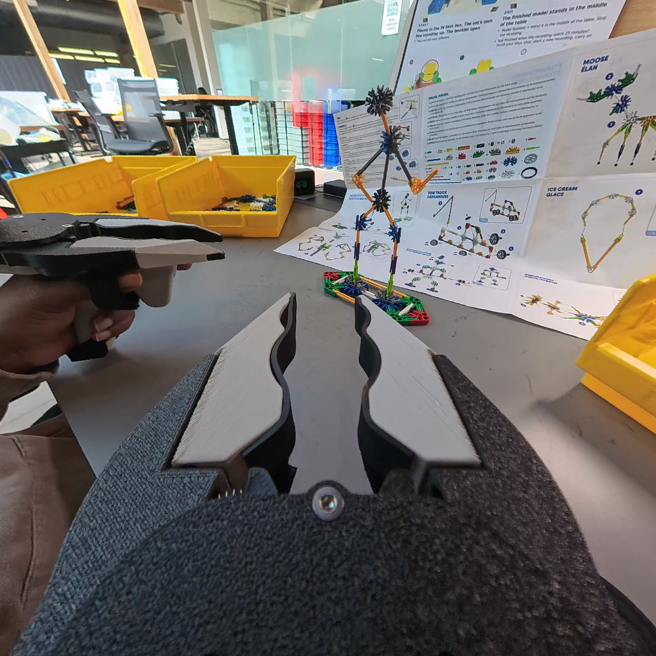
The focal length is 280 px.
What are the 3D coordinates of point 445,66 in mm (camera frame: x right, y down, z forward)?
(192, -429, 452)

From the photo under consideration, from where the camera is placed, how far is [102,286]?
8.40 inches

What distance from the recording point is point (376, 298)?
35.9 cm

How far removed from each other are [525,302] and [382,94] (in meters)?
0.297

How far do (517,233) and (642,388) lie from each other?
0.315 metres

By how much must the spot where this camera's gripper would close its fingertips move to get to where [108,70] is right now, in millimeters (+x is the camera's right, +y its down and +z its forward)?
(-3123, -3648, 3757)

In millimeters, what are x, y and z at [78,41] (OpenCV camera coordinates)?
(-4529, -5205, 4995)

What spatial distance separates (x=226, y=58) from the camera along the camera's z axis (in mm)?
4774

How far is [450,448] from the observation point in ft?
0.217

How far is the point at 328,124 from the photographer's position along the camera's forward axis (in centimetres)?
443.1

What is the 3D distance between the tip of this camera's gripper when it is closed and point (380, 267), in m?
0.309

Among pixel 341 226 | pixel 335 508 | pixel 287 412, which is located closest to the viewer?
pixel 335 508

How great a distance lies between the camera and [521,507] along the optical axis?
2.17 inches

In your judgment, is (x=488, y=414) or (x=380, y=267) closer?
(x=488, y=414)

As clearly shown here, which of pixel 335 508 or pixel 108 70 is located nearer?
pixel 335 508

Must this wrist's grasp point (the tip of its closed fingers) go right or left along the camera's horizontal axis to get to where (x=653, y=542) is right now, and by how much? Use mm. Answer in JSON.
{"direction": "right", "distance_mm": 192}

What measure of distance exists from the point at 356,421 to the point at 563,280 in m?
0.394

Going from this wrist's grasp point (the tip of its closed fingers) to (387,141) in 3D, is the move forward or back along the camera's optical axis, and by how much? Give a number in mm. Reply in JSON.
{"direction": "forward", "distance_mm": 105}

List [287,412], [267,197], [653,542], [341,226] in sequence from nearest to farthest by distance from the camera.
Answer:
1. [287,412]
2. [653,542]
3. [341,226]
4. [267,197]

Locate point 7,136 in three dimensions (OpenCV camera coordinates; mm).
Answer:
(-2018, -1204, 1731)

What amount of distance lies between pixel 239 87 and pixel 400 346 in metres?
6.624

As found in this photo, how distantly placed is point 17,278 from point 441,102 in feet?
1.864

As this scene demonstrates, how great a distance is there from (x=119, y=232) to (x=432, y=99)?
490 mm

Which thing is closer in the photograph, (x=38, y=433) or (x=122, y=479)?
(x=122, y=479)

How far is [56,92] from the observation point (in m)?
4.960

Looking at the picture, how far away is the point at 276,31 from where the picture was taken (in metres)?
4.032

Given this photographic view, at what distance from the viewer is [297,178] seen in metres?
0.752
